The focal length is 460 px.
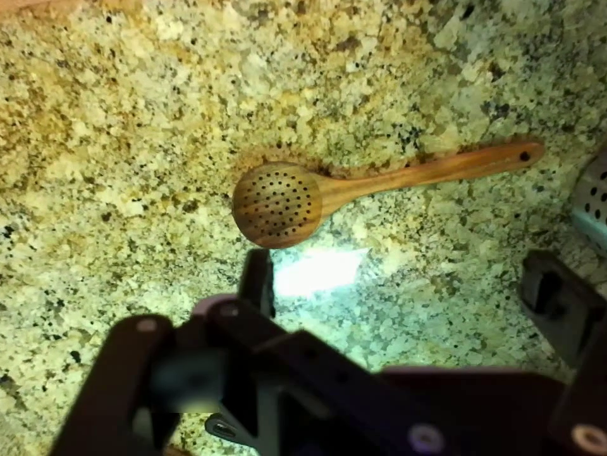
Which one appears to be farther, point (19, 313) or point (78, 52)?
point (19, 313)

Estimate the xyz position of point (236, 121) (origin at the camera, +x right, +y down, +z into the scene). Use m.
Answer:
(-0.057, -0.091, 0.401)

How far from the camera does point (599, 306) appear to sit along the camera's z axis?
4.73 inches

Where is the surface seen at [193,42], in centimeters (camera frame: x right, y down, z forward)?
(-8.8, -14.9, 37.6)

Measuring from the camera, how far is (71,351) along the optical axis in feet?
1.635

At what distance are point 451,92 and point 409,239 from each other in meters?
0.141

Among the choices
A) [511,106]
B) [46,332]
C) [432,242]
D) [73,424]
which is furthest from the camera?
[46,332]

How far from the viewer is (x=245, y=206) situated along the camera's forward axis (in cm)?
41.6

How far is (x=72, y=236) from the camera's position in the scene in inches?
17.45

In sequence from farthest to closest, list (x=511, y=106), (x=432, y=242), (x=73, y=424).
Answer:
(x=432, y=242)
(x=511, y=106)
(x=73, y=424)

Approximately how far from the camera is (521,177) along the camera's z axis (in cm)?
42.6

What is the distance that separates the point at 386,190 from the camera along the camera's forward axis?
42.2 centimetres

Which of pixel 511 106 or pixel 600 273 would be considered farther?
pixel 600 273

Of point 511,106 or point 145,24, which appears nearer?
point 145,24

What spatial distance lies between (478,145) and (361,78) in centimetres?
12.3

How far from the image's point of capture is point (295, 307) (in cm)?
48.0

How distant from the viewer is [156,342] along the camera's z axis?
0.102 metres

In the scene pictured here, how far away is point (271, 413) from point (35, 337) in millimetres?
485

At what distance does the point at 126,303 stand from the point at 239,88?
245 millimetres

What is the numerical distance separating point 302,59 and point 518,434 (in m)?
0.351

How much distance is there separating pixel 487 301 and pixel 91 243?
15.74 inches

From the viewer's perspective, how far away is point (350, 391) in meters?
0.080

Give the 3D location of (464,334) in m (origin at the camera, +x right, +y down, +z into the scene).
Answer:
(0.174, 0.115, 0.499)
